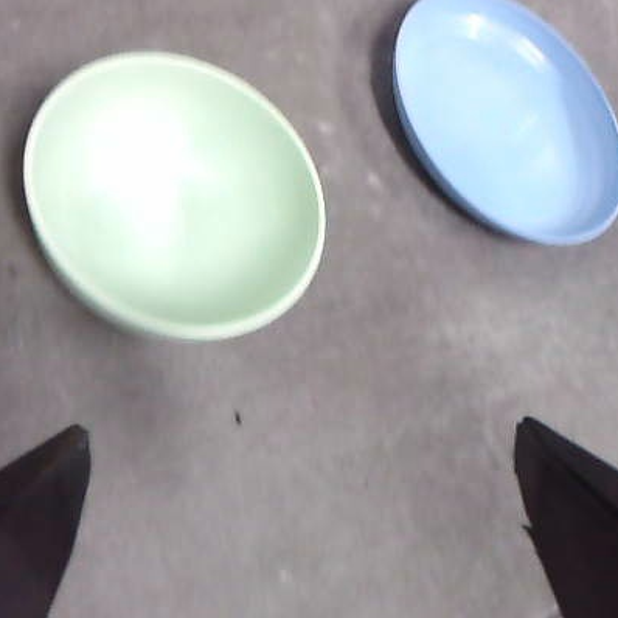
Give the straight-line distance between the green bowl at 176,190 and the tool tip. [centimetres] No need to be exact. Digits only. 26
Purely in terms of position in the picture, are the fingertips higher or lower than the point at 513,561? higher
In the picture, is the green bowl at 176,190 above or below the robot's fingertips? above
